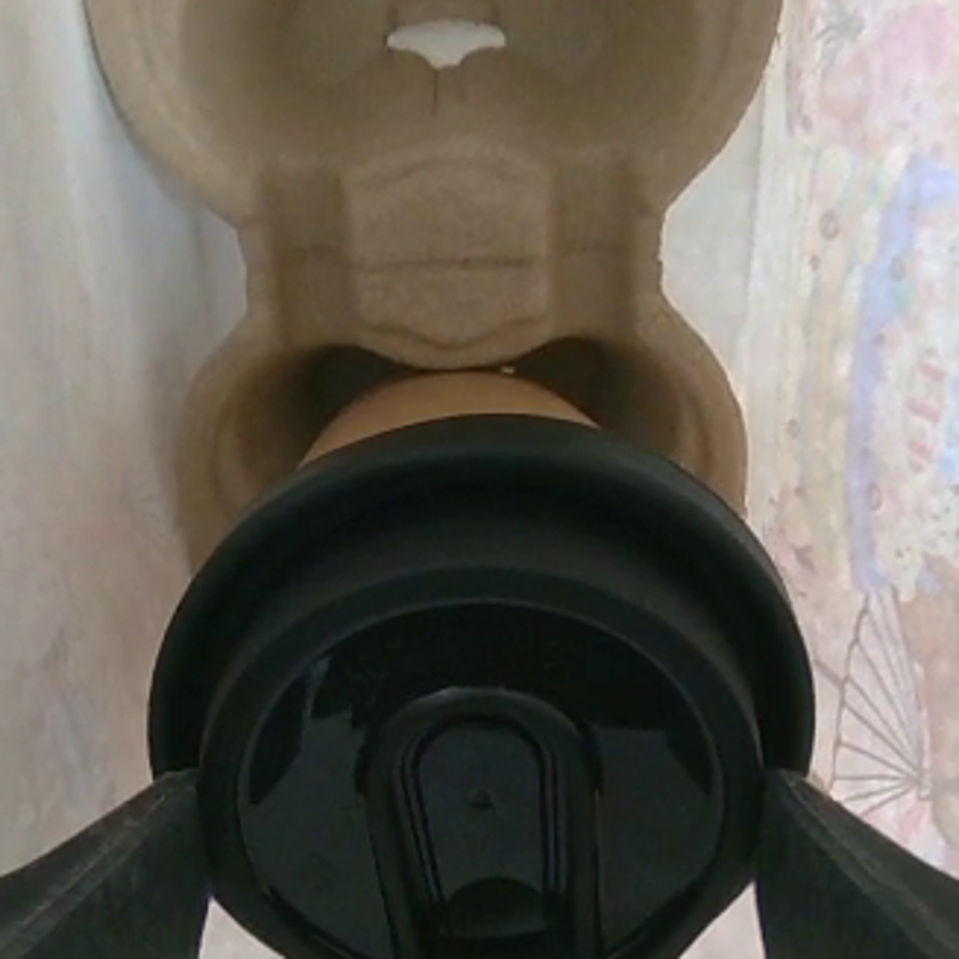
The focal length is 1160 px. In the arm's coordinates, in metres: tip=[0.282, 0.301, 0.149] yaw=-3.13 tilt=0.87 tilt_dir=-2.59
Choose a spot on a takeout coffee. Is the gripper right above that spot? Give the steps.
Takeout coffee: at (479, 702)
Going straight down, the gripper lands at: (483, 797)
Gap right in the image ≈ -0.005 m
Gap up in the image ≈ 0.018 m
Image right, in the arm's axes = (cos(yaw), sin(yaw)) = (cos(-3.13), sin(-3.13)) = (-1.000, -0.012)
Image up, in the arm's axes = (-sin(yaw), cos(yaw)) = (0.012, -1.000)
Move = gap right × image right + gap up × image up = -0.005 × (-1.000, -0.012) + 0.018 × (0.012, -1.000) = (0.005, -0.018) m
New position = tip + move = (0.282, 0.301) + (0.005, -0.018) = (0.287, 0.283) m
Length of the move = √(0.005² + (-0.018)²) = 0.019 m
Lined up (within 0.02 m)? 0.019 < 0.02, so yes
